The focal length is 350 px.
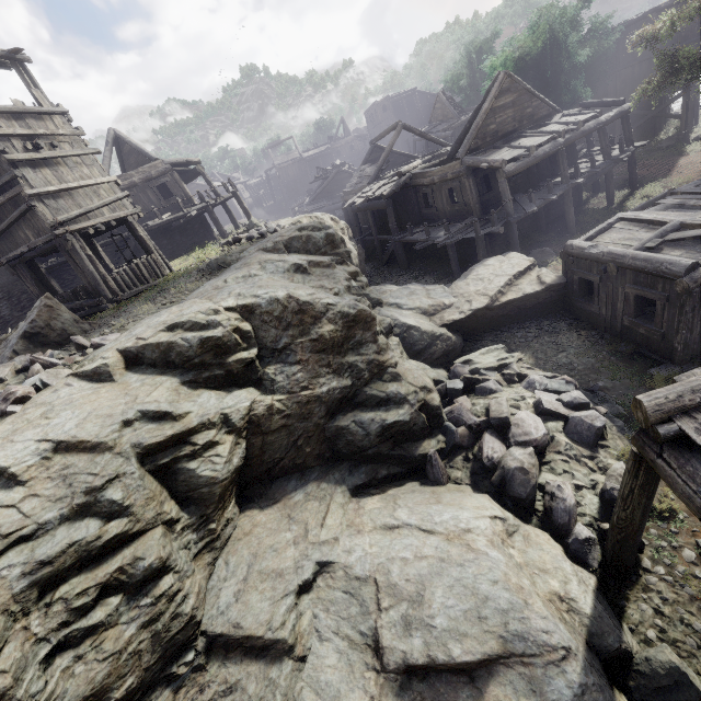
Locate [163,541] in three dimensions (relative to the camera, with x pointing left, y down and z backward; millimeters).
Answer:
(2960, 3029, -5555)

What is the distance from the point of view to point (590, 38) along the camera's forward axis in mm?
27766

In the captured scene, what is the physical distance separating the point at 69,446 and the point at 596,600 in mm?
9050

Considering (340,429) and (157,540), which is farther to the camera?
(340,429)

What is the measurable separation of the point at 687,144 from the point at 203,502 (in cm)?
3825

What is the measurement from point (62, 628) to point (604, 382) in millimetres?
13343

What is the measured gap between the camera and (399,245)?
75.7 ft

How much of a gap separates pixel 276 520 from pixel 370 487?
253 cm

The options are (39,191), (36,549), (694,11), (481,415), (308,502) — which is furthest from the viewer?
(694,11)

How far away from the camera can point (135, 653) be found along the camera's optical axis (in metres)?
4.93

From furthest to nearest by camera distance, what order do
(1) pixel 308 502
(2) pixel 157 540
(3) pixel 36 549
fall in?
(1) pixel 308 502 → (2) pixel 157 540 → (3) pixel 36 549

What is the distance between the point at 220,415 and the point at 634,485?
23.4 feet

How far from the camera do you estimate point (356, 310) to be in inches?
361

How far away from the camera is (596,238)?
1295cm

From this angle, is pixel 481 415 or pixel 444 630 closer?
pixel 444 630

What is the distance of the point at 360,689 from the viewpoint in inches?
215

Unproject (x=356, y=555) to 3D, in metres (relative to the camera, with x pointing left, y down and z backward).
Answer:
(-0.12, 4.06, -6.93)

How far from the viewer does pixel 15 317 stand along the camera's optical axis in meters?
18.5

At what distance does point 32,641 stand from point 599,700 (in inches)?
287

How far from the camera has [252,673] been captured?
18.8ft

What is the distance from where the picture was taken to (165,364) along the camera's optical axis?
748 cm

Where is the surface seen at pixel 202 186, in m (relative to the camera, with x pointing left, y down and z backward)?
(23.17, -25.56, -54.72)

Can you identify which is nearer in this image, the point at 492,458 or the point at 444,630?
the point at 444,630
